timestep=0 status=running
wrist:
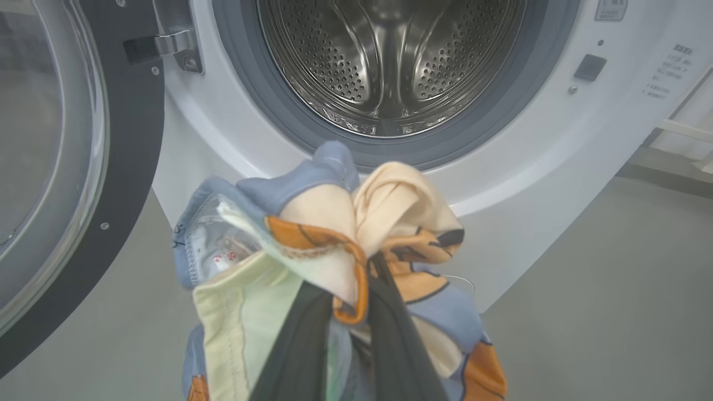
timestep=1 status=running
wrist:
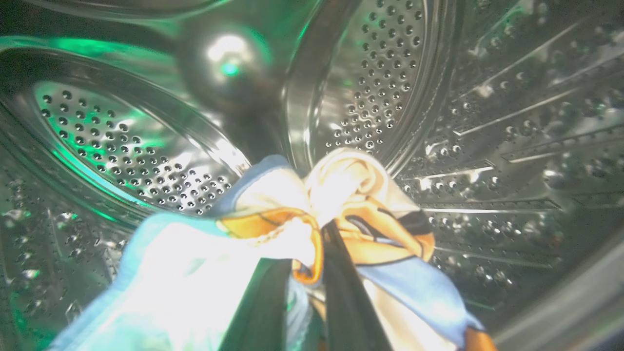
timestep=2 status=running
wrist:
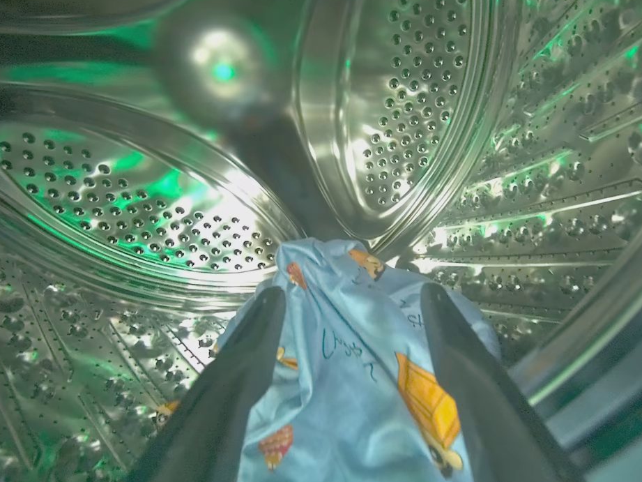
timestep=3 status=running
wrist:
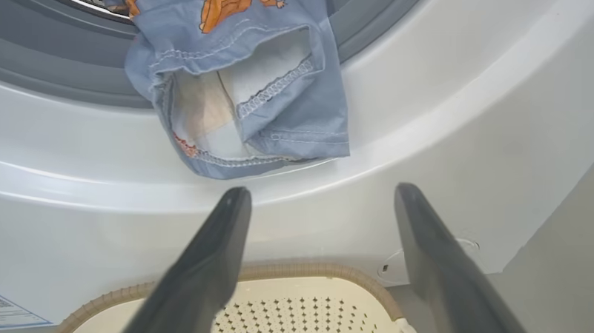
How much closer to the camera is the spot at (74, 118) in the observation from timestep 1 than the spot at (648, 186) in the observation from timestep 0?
757 mm.
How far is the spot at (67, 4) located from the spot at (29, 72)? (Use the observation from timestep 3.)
About 71 mm.
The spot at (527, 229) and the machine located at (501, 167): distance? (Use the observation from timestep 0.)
About 105 mm.
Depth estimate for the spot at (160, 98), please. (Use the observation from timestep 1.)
About 276 mm.
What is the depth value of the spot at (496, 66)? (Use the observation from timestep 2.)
About 285 mm.
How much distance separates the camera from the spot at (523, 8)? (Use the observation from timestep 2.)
About 253 mm.
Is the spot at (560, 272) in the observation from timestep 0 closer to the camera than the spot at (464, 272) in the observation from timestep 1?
No.
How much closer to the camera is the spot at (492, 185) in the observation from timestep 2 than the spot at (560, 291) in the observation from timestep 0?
291 mm.
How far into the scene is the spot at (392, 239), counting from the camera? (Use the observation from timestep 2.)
About 387 mm.
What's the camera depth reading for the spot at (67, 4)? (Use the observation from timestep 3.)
About 235 mm.
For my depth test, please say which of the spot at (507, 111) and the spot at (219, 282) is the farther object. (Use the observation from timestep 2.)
The spot at (219, 282).
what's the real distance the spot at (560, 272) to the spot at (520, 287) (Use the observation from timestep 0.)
About 136 mm.
